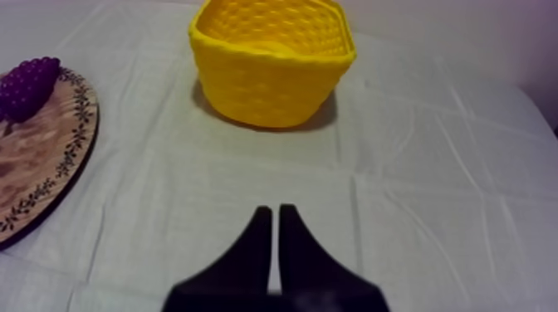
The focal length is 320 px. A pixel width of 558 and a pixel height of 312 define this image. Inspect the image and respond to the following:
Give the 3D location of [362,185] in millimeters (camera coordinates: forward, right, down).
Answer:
(347, 81, 31)

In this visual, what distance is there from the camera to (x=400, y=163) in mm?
382

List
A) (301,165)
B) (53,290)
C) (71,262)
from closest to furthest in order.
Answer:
(53,290), (71,262), (301,165)

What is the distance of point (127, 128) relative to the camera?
33.6 centimetres

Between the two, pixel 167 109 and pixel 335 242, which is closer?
pixel 335 242

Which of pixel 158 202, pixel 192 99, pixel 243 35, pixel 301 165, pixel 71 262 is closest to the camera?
pixel 71 262

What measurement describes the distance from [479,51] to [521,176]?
349mm

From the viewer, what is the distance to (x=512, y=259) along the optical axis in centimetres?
31.4

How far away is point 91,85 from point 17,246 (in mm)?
239

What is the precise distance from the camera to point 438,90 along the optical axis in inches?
20.71

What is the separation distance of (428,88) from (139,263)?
1.683 ft

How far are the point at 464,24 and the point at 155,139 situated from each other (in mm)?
646

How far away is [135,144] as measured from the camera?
322mm

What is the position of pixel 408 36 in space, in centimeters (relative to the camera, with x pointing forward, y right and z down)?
(62.0, 25.5, -25.6)

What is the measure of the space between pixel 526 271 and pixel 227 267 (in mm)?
404

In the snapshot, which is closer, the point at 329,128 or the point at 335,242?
the point at 335,242

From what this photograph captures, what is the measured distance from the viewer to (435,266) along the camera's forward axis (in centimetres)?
29.4

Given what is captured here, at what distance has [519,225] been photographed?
0.353m

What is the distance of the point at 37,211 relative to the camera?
23.2 centimetres

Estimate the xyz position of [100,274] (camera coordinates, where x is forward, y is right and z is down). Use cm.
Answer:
(22.5, -15.8, 9.9)

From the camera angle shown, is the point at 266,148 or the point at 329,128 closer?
the point at 266,148

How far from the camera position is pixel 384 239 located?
1.004 feet

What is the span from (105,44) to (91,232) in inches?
13.20
